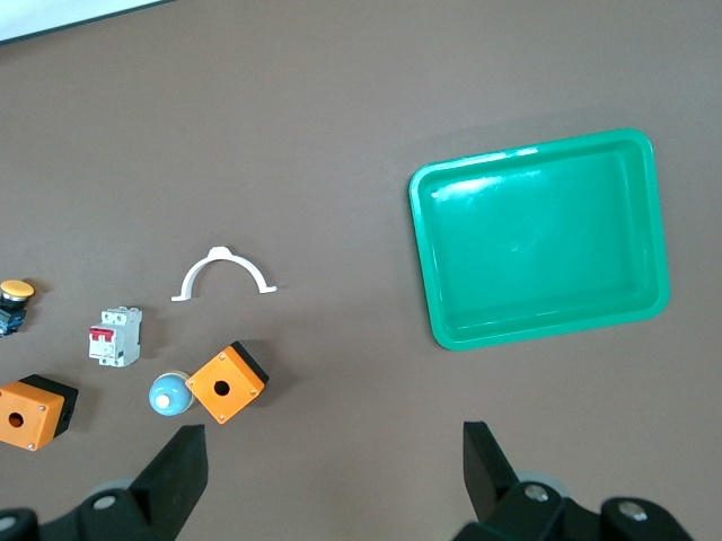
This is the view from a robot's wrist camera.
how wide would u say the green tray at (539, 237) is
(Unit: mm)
327

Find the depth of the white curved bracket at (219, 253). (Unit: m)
0.63

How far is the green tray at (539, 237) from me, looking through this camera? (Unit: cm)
62

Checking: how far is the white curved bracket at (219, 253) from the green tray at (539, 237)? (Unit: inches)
18

